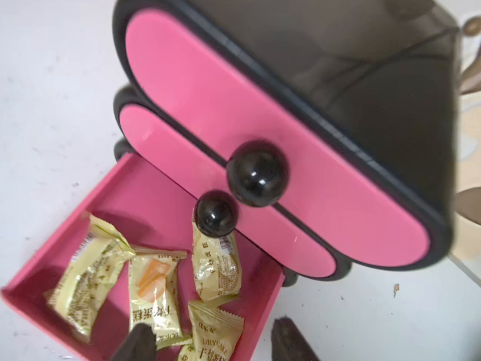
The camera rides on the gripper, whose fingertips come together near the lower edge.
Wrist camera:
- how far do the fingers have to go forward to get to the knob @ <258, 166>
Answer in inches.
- Approx. 1.8in
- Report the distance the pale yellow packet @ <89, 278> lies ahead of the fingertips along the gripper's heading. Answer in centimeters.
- Approx. 7.9cm
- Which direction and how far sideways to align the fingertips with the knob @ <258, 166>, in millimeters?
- Right: 21mm
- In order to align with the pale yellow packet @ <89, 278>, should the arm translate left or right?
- Left
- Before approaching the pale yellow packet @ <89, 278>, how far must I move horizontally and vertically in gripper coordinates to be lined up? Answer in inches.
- Left: 3.5in; down: 1.9in
